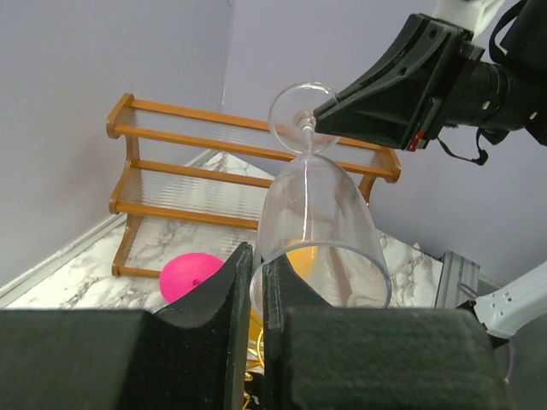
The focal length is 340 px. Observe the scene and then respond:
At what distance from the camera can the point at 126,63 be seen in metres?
0.622

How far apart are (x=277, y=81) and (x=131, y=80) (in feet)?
1.229

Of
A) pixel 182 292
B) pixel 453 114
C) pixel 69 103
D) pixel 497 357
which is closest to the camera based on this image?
pixel 497 357

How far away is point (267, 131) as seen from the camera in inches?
24.31

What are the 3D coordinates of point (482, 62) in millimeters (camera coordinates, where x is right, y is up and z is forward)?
(172, 123, 277)

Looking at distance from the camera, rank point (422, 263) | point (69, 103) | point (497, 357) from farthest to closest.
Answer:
point (422, 263)
point (69, 103)
point (497, 357)

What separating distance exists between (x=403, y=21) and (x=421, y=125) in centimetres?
52.0

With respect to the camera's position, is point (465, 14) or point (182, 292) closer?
point (465, 14)

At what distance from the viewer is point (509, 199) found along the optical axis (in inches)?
29.69

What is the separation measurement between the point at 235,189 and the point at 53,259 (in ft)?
1.336

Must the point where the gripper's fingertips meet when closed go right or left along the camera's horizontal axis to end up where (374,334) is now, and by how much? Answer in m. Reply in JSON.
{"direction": "right", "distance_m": 0.017}

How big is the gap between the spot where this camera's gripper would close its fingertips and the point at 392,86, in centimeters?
19.7

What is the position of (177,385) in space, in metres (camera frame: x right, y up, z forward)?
(-0.015, -0.027, 0.050)

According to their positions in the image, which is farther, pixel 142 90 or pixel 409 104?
pixel 142 90

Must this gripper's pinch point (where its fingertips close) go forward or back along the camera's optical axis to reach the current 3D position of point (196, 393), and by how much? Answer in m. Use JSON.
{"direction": "back", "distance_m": 0.091}

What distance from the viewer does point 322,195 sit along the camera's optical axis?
17.6cm

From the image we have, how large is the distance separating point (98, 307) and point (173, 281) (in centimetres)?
37.0

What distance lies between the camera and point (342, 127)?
0.293m

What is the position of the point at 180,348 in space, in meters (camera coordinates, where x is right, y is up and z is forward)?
(-0.014, -0.020, 0.049)

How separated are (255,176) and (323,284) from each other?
83.1 centimetres

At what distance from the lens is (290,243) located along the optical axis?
0.141m

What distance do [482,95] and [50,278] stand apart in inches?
29.02

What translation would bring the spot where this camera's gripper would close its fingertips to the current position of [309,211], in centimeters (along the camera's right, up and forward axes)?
(2.3, 1.8, 1.3)

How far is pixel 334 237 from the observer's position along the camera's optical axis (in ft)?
0.478

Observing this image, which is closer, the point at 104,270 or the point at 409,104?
the point at 409,104

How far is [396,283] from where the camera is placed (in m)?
0.798

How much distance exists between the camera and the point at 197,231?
785 millimetres
